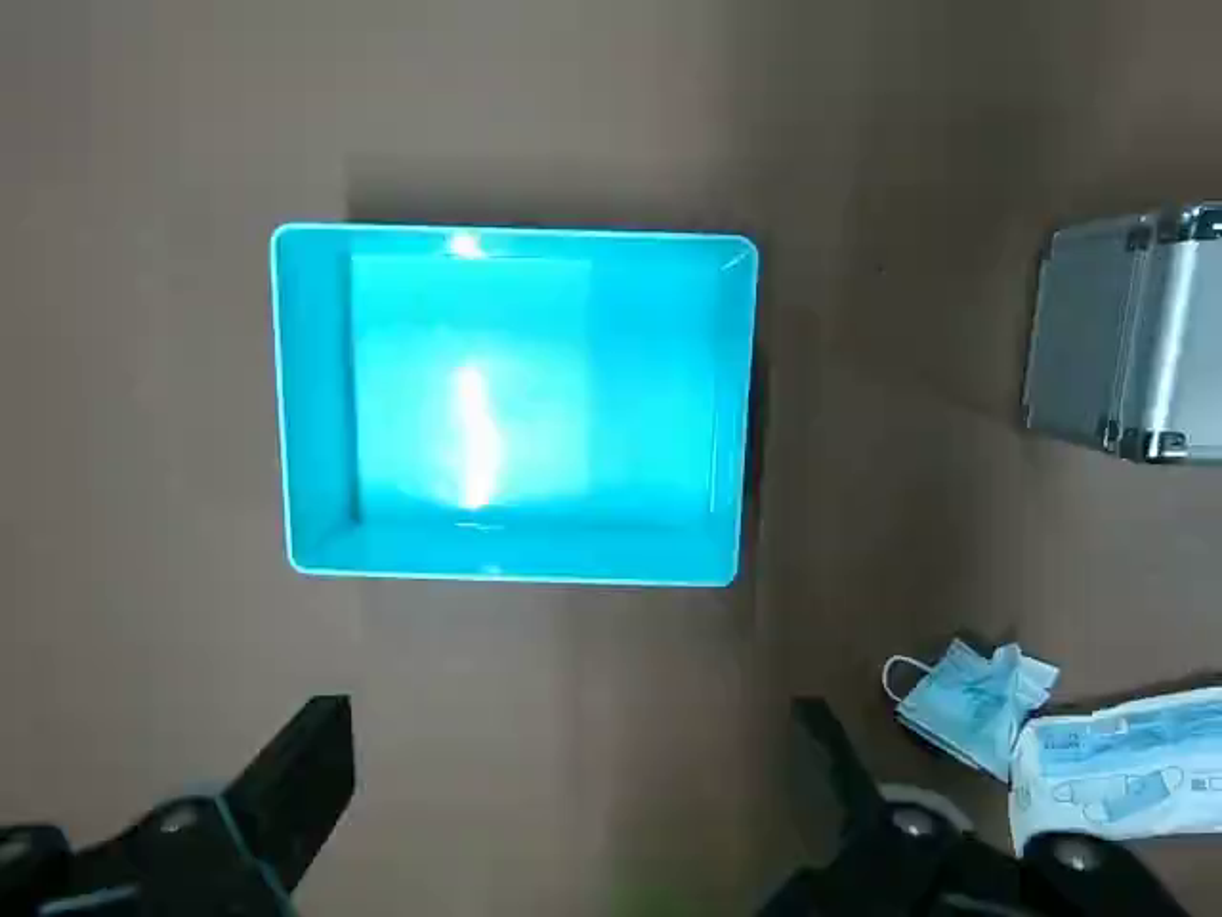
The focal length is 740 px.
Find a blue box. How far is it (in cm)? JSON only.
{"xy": [516, 402], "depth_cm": 60.5}
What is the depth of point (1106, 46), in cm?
55.5
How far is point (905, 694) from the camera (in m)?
0.653
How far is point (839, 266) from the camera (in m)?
0.585
